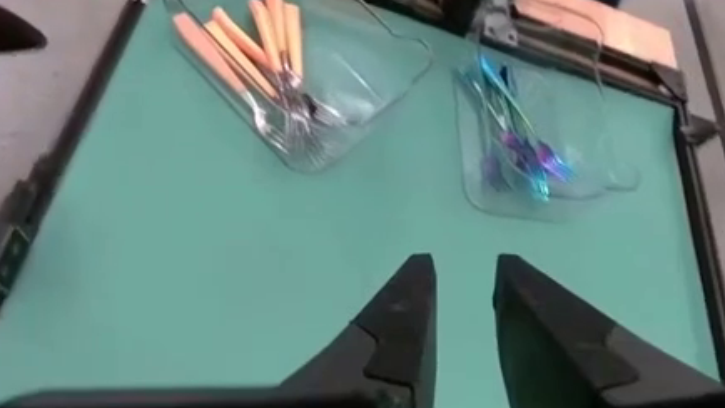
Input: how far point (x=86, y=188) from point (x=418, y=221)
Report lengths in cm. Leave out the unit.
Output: 31.9
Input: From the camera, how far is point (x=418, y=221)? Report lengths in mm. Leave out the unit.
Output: 586
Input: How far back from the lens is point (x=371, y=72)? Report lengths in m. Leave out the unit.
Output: 0.659
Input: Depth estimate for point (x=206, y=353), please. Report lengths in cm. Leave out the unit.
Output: 47.3
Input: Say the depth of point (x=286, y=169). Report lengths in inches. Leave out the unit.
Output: 22.5
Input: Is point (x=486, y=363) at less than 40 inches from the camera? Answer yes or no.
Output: yes
